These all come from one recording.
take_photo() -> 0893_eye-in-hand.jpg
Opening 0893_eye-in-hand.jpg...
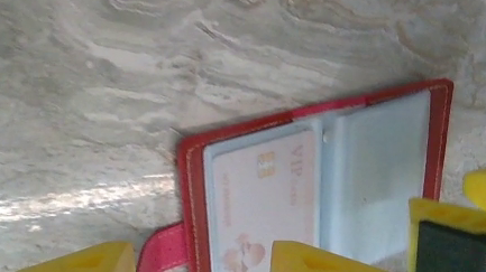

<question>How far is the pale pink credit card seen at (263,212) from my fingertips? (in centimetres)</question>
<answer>11.8 cm</answer>
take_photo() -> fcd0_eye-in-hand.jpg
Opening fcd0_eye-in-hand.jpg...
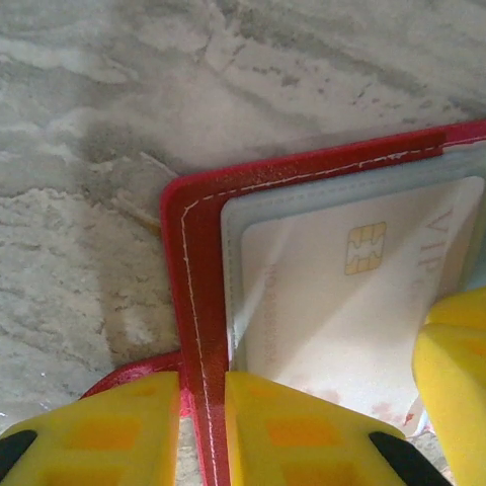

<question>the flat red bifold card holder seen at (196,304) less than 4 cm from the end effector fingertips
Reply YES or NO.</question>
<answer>YES</answer>
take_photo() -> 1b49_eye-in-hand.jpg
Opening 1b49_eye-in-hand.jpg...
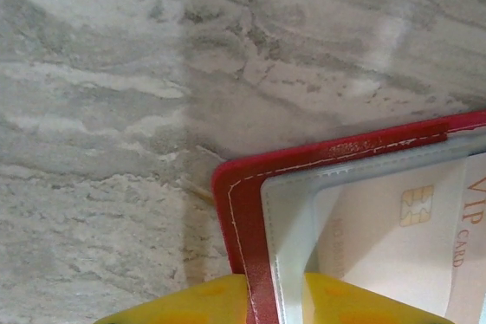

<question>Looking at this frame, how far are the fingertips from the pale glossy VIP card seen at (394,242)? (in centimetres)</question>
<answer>3.6 cm</answer>
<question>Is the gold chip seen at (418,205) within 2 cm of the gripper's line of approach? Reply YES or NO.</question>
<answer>NO</answer>
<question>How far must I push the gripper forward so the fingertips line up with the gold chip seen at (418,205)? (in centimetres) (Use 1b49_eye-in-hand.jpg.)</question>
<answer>0.7 cm</answer>
